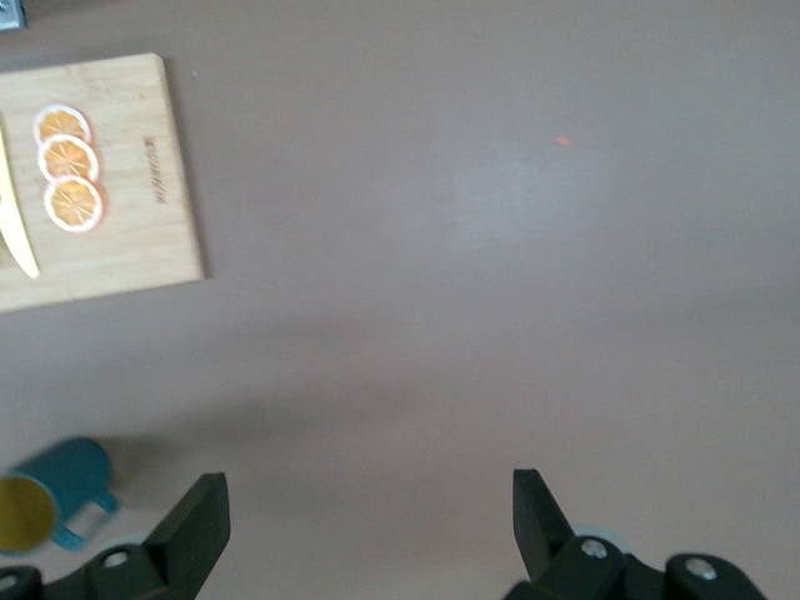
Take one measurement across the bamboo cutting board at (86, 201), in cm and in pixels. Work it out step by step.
Actual size ≈ 23.7 cm
Edges: (65, 65), (102, 296)
Size in pixels = √((102 − 65)² + (296 − 65)²) = 234 px
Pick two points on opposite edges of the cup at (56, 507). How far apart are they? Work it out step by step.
Actual size ≈ 9.9 cm
Edges: (53, 445), (59, 545)
Size in pixels = √((59 − 53)² + (545 − 445)²) = 100 px
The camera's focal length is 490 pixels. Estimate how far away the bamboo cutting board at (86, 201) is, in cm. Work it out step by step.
Depth = focal length × actual size / size in pixels = 490 × 23.7 / 234 = 49.6 cm
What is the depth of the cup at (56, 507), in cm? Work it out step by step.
Depth = focal length × actual size / size in pixels = 490 × 9.9 / 100 = 48.5 cm
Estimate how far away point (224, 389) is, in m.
0.54
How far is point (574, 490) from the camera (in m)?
0.57
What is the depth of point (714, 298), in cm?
55.4
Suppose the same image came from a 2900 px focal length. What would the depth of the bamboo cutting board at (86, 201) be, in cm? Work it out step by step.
Depth = focal length × actual size / size in pixels = 2900 × 23.7 / 234 = 293.7 cm
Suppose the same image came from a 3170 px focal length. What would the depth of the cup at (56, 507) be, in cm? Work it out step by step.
Depth = focal length × actual size / size in pixels = 3170 × 9.9 / 100 = 313.8 cm
